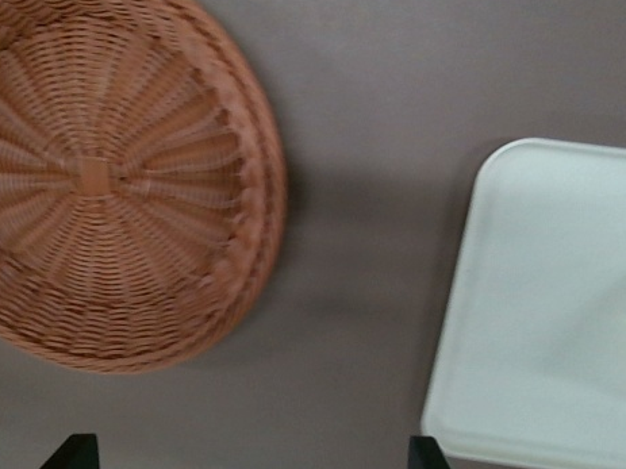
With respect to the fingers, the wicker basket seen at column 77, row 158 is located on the left.
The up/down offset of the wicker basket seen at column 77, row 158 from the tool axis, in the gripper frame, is 10 centimeters up.
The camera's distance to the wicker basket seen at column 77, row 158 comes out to 39 centimeters.
